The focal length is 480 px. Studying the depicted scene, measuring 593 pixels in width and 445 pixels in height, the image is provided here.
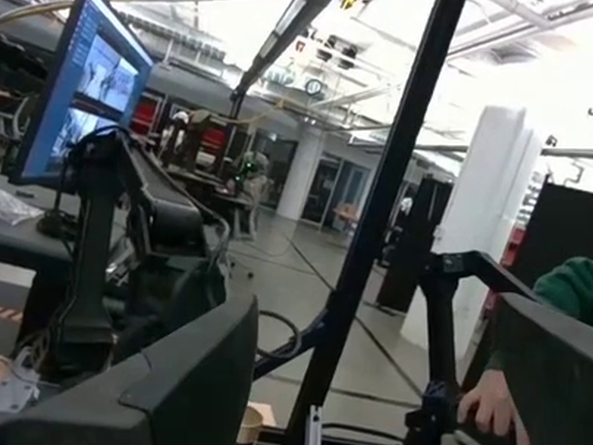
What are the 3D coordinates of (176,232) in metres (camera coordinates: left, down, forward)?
(0.127, 0.011, 0.521)

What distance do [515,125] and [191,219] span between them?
420.6cm

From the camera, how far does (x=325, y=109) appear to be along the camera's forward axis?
6.000m

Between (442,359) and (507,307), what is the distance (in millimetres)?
727

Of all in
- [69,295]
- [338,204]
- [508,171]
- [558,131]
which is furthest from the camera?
[338,204]

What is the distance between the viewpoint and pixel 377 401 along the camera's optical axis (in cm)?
344.6

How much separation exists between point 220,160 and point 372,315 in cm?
262.6

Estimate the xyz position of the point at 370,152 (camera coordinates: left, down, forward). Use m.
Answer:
(-0.948, -0.890, 5.982)

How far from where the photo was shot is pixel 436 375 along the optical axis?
774mm

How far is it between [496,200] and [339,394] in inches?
87.35

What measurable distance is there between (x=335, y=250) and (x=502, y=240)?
2066 mm

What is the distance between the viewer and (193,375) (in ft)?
0.234

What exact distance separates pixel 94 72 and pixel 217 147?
118.50 inches

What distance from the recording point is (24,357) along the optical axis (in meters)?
0.740

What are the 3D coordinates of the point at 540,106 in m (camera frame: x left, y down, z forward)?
(-2.549, -1.210, 4.761)

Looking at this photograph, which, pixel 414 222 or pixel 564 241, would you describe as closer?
pixel 564 241

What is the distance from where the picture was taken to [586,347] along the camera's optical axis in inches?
2.86

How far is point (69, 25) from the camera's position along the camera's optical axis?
965 mm

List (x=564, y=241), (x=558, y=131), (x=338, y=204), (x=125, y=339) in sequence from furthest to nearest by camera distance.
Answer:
(x=338, y=204) > (x=558, y=131) > (x=564, y=241) > (x=125, y=339)

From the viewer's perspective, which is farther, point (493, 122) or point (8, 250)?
point (493, 122)

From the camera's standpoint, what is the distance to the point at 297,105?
19.500 feet

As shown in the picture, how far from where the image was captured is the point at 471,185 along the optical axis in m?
4.279

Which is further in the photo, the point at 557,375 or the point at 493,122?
the point at 493,122
